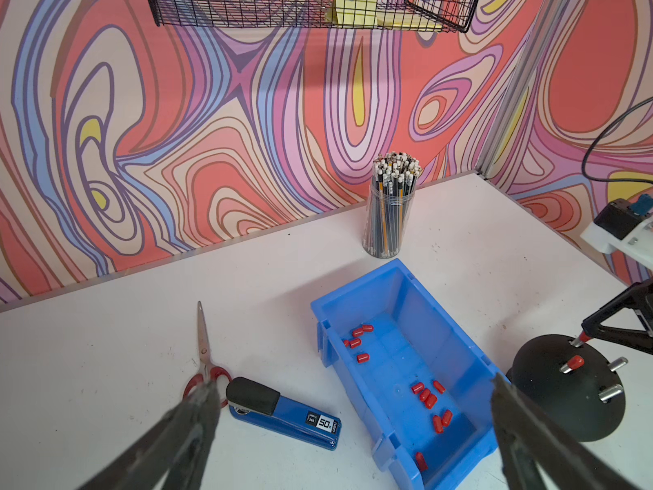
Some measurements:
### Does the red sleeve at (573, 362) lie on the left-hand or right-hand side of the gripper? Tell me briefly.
Right, as far as I can tell.

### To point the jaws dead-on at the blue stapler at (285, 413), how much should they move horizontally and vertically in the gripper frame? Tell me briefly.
I'd say 0.081 meters left and 0.237 meters down.

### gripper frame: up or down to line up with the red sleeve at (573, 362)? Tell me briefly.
Go down.

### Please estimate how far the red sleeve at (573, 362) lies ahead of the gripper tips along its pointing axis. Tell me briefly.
0.162 meters or so.

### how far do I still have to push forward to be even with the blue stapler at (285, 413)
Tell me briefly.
I'd say 0.146 meters.

